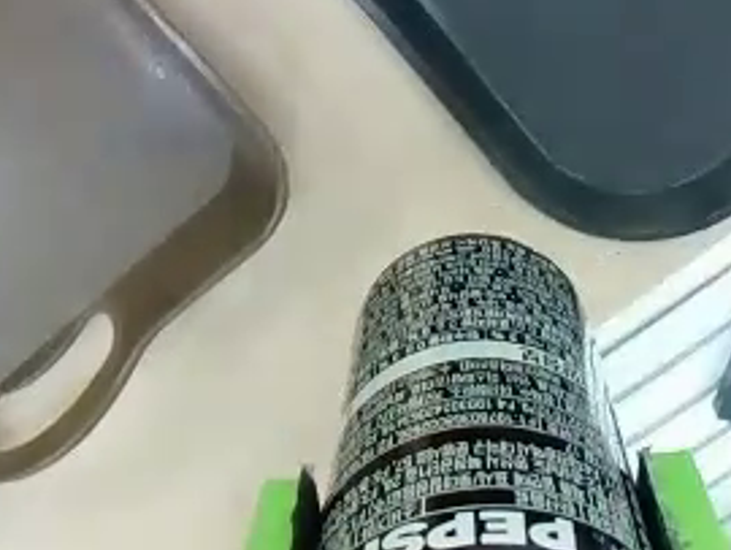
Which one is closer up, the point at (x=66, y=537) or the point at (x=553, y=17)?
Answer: The point at (x=553, y=17).
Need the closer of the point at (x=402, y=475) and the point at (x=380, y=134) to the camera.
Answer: The point at (x=402, y=475).
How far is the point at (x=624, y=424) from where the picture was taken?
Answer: About 21.9 inches.
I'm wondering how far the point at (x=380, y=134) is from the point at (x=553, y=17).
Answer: About 2.8 inches.
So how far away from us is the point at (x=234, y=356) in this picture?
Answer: About 14.8 inches.
